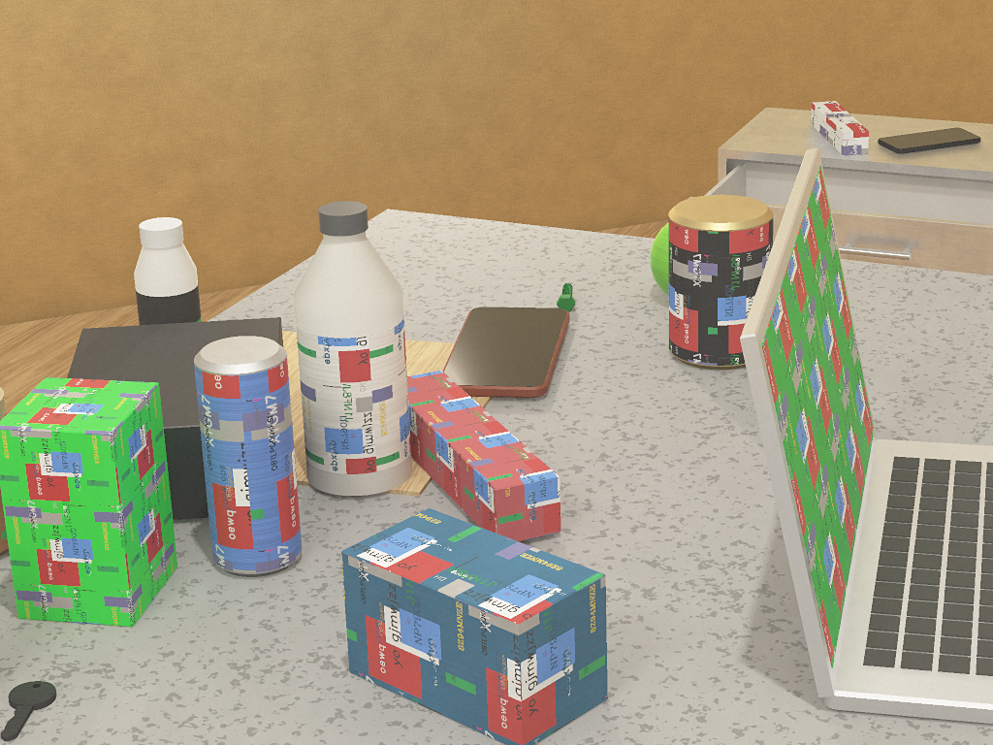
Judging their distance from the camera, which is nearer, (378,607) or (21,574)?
(378,607)

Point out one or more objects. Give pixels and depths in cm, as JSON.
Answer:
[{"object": "key", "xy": [26, 704], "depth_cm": 110.6}, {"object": "bolt", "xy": [566, 298], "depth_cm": 162.7}]

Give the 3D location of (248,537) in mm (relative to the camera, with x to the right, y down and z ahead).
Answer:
(-143, 96, 1225)

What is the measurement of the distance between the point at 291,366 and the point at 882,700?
0.608 m

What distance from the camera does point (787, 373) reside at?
107.7 cm

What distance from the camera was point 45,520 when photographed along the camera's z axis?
1172mm

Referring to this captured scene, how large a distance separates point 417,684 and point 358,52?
11.281ft

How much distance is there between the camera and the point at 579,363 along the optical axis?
1.533 m

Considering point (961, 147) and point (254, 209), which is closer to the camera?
point (961, 147)

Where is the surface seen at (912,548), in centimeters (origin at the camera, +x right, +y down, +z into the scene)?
(23.9, 10.1, 121.8)

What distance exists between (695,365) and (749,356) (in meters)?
0.499

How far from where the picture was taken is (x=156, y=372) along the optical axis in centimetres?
136.7

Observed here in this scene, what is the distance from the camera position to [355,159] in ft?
14.766

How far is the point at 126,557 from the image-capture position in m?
1.172

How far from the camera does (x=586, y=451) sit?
138.9 cm

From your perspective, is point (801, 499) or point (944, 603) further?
point (944, 603)

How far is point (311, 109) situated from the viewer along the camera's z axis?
4.426m

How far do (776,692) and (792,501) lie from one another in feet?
0.386
